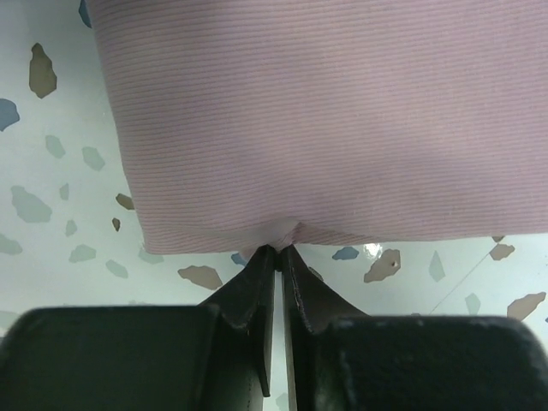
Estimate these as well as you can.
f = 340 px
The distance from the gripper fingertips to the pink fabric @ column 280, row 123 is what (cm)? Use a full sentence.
Distance from the claw tips to the pink fabric @ column 280, row 123 is estimated at 5.7 centimeters.

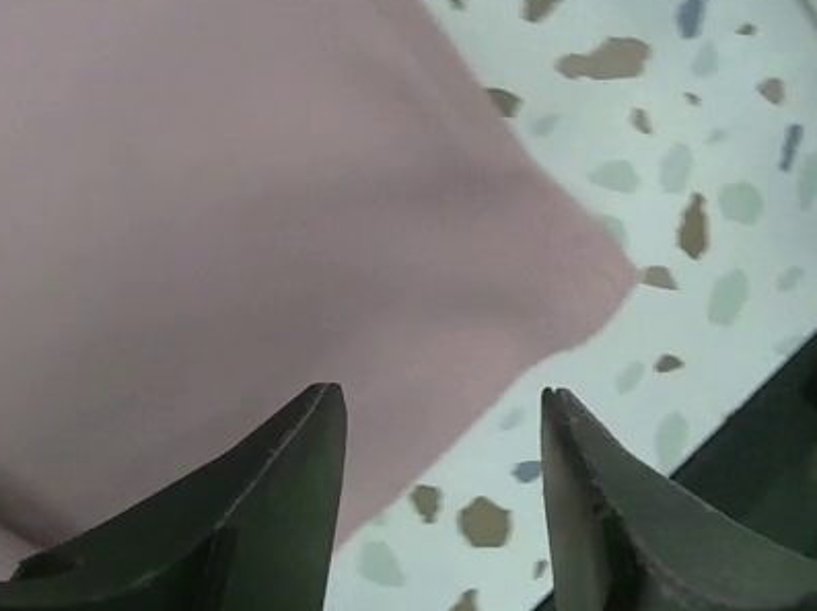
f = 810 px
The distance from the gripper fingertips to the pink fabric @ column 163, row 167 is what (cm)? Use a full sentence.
Distance from the claw tips to the pink fabric @ column 163, row 167 is estimated at 9.2 centimeters.

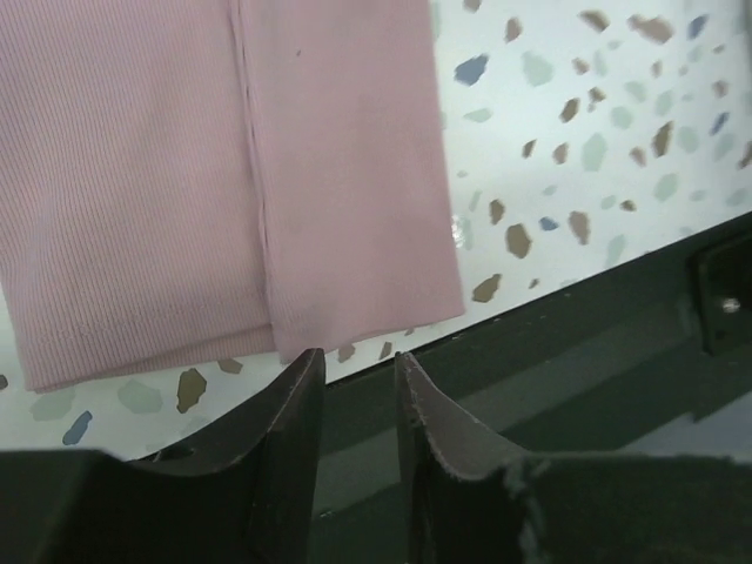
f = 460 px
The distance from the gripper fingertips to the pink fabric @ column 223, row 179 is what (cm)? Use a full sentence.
Distance from the claw tips to the pink fabric @ column 223, row 179 is estimated at 10.1 centimeters.

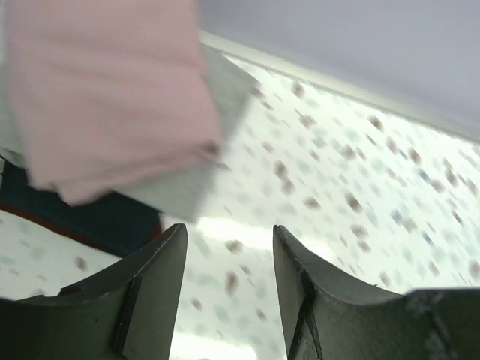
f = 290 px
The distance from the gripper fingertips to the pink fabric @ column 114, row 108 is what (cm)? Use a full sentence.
Distance from the claw tips to the pink fabric @ column 114, row 108 is estimated at 19.3 centimeters.

